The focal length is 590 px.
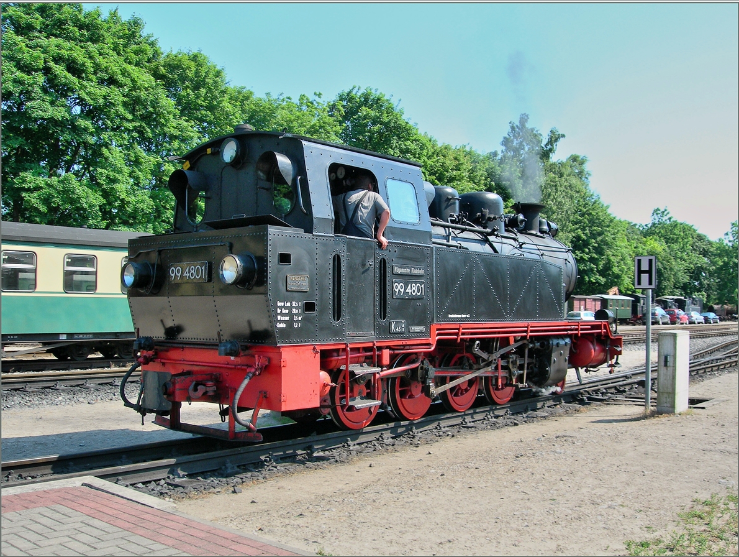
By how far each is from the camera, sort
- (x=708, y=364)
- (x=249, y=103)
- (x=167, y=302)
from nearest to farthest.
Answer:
(x=167, y=302) < (x=708, y=364) < (x=249, y=103)

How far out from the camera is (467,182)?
36.3 metres

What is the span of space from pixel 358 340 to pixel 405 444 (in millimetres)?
1919

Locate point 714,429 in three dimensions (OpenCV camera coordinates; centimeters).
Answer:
(511, 224, 881)

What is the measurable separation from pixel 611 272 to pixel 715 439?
1644 inches

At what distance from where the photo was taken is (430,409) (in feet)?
32.5

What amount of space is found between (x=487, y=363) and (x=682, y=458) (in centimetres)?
306

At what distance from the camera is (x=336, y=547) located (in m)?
4.27

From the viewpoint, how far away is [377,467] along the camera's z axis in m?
6.70

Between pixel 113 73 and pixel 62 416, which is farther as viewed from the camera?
pixel 113 73

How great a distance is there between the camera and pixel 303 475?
6.36 meters

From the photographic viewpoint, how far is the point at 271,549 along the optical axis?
3.94m

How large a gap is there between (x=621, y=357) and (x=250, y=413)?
1485cm

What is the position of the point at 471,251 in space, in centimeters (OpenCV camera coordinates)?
(147, -39, 863)

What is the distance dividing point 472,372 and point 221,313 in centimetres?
439

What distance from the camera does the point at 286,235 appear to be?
5802 mm

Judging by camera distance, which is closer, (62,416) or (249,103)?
(62,416)

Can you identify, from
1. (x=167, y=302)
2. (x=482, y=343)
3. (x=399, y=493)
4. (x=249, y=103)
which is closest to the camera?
(x=399, y=493)

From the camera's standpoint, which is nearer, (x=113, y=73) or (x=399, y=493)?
(x=399, y=493)

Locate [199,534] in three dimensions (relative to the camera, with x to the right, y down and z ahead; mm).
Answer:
(-1196, 1794, 4173)

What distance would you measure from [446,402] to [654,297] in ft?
231

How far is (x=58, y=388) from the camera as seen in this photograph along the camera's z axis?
1144 centimetres

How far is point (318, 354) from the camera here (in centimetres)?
617
